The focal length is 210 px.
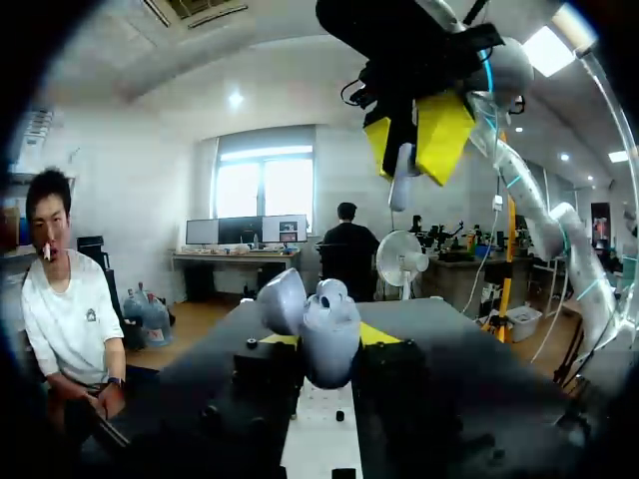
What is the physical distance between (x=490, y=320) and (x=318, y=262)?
2.23 meters

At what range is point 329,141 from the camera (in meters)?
2.77

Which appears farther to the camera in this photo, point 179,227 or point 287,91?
point 179,227

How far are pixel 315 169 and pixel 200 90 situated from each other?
1.90 m

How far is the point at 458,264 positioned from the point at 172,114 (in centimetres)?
353.0

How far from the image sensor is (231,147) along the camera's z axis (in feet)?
9.23

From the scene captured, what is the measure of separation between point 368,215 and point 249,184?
5.973 feet

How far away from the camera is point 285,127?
9.042 feet

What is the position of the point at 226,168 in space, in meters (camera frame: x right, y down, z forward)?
(-1.627, -1.205, 2.898)

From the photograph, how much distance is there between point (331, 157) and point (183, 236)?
2425 mm

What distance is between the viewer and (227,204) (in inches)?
116.09

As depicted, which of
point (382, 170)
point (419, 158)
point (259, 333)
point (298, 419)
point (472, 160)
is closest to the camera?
point (419, 158)

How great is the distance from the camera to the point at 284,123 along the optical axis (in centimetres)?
262.1

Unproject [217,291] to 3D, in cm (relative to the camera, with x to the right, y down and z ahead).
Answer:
(-174.8, 74.9, 290.5)

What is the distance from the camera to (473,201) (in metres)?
2.58

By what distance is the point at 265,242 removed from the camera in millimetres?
2470

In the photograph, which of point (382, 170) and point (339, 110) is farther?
point (339, 110)

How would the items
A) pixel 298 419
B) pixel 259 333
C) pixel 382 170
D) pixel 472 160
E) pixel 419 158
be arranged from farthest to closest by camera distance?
pixel 472 160 → pixel 259 333 → pixel 298 419 → pixel 382 170 → pixel 419 158

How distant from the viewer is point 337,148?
277.6 cm

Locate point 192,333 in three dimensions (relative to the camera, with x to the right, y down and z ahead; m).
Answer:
(-1.333, 0.877, 1.599)

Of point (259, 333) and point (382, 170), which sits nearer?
point (382, 170)

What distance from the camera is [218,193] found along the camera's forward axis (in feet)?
9.64

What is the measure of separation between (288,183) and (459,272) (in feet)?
8.08
